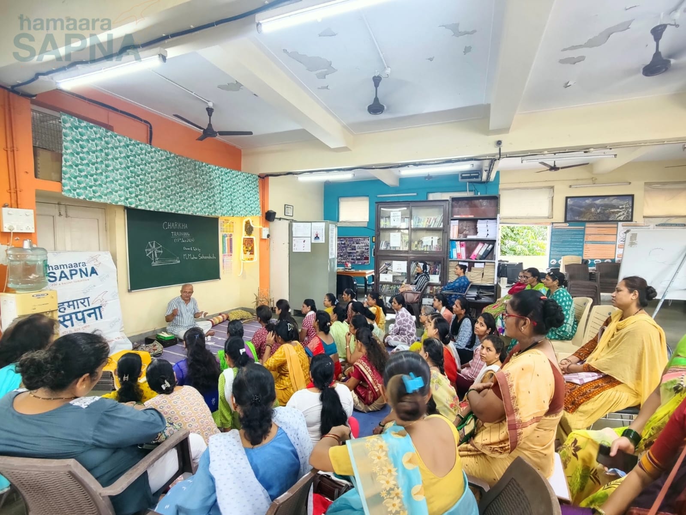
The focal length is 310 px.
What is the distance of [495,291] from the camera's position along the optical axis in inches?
217

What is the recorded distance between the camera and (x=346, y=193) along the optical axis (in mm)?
8750

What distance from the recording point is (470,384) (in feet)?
8.86

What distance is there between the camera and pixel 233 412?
2100mm

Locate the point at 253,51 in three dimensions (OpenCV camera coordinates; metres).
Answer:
(-0.85, -1.96, 2.92)

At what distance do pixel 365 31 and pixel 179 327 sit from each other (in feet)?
14.5

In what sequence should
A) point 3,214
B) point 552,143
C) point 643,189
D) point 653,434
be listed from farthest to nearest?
point 643,189, point 552,143, point 3,214, point 653,434

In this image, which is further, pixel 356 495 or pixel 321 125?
pixel 321 125

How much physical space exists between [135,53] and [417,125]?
12.0 ft

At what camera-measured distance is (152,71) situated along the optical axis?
132 inches

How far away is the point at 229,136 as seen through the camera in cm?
557

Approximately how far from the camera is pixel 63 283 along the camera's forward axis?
11.8ft

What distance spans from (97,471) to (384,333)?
11.5 ft

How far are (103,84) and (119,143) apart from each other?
67cm

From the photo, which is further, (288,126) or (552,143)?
(288,126)

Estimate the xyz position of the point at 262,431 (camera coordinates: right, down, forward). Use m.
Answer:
(-0.30, 0.65, 1.15)

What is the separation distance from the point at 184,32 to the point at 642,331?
3.75 meters

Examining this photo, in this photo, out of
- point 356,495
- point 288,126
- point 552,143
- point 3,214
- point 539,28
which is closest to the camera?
point 356,495

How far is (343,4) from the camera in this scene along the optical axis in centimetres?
183

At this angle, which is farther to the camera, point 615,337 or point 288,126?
point 288,126

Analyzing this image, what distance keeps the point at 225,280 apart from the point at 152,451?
483cm

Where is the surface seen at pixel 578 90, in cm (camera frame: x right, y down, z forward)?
(277, -196, 362)

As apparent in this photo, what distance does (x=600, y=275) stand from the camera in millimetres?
6859
